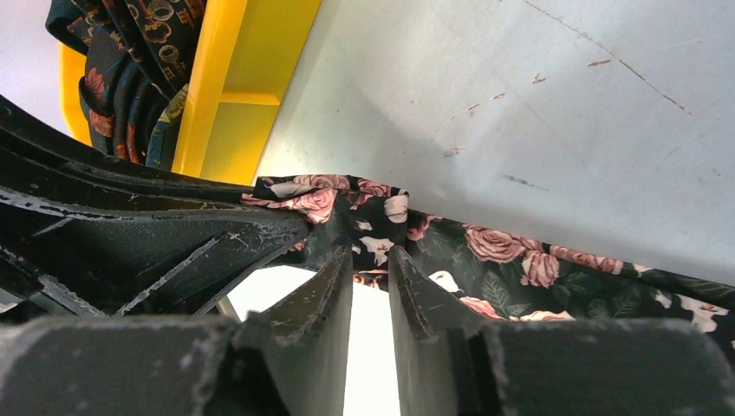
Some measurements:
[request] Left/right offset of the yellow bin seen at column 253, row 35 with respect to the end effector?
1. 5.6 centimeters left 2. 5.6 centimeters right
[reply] 1
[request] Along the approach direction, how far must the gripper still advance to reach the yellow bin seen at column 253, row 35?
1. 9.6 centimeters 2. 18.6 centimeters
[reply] 1
